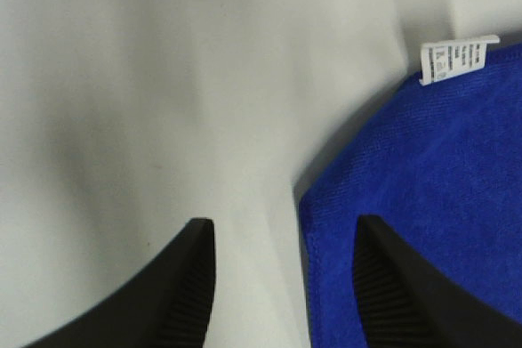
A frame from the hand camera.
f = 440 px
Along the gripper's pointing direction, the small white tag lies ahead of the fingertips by 6.6 centimetres.
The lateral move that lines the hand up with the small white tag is 6.4 centimetres right.
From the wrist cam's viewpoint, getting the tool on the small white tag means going up.
